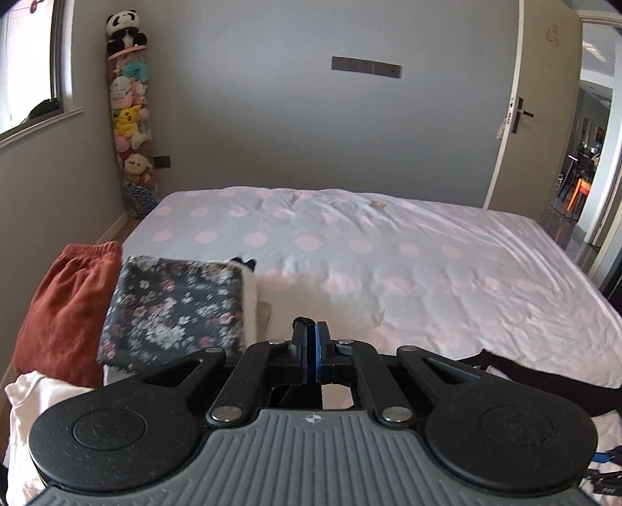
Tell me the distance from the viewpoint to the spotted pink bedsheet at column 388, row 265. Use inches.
About 30.6in from the camera.
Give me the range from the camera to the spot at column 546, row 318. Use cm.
Approximately 61.9cm.
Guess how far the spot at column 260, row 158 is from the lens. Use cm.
Its depth is about 179.0cm.
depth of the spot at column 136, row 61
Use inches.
Somewhere near 47.9in.
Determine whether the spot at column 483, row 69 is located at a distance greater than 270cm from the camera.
No.
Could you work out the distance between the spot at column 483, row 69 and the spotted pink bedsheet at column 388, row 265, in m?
roughly 1.653m
